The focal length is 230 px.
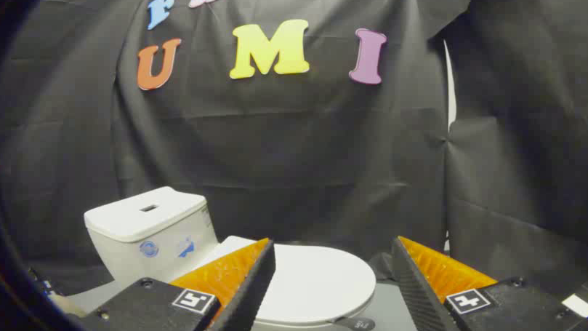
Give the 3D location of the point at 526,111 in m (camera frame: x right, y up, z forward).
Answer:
(0.668, 0.172, 0.406)

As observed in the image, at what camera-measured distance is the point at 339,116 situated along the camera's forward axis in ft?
3.490

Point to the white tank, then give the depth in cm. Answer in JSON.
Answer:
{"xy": [153, 233], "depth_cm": 44.8}

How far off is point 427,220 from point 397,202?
18.7 centimetres

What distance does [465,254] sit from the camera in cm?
69.7

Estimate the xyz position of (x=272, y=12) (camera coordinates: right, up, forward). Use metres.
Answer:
(-0.159, 0.909, 0.973)

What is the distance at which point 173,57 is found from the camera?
1.090 metres

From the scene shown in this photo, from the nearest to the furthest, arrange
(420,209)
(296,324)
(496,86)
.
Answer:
(296,324)
(496,86)
(420,209)

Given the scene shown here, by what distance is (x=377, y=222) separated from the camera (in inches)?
44.32

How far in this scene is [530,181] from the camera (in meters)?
0.418

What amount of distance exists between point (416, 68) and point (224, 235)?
4.745ft

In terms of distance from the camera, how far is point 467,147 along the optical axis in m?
0.729

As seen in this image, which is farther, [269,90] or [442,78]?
[269,90]

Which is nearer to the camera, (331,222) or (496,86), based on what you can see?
(496,86)

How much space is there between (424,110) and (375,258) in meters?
0.914

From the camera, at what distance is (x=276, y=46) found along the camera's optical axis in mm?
1009

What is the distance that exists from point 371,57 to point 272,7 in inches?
24.67

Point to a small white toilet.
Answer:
[295, 329]

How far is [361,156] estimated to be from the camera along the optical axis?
3.589 feet
